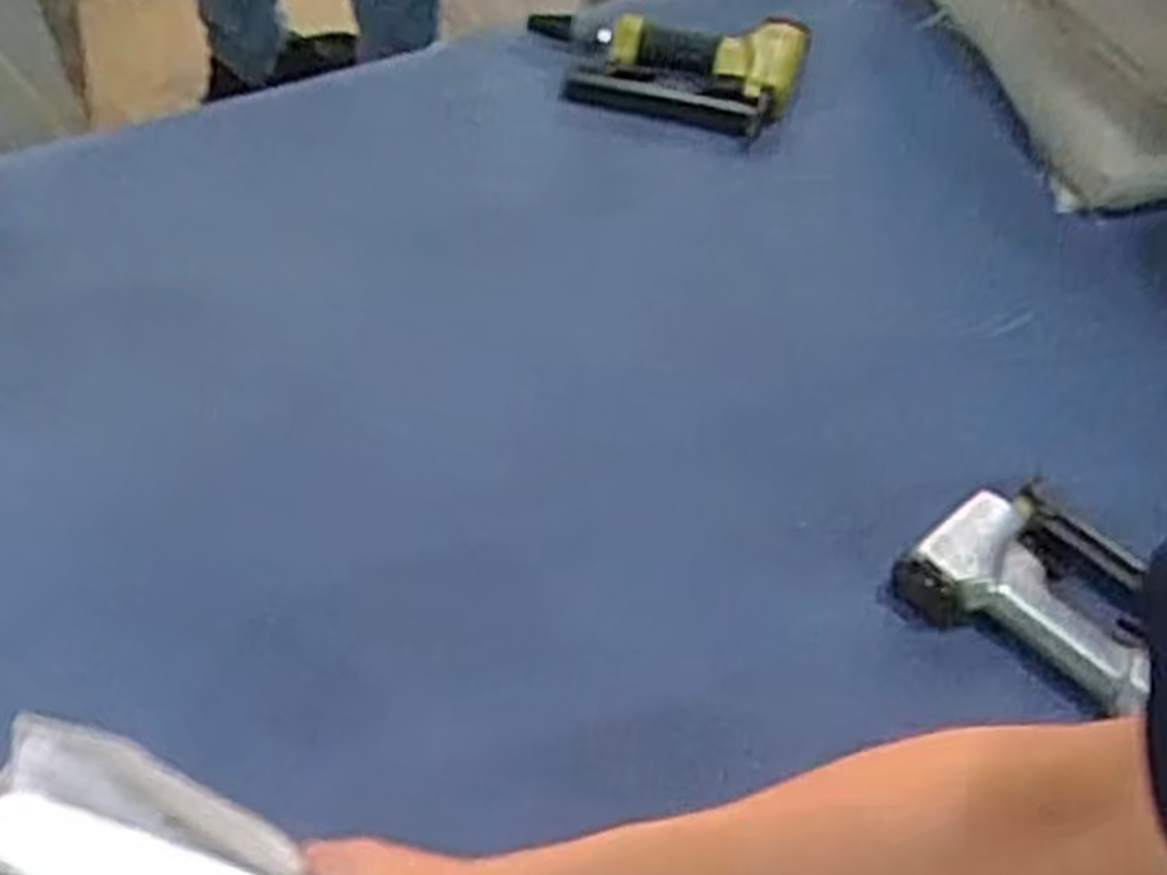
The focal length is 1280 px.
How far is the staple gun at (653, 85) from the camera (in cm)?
111.3
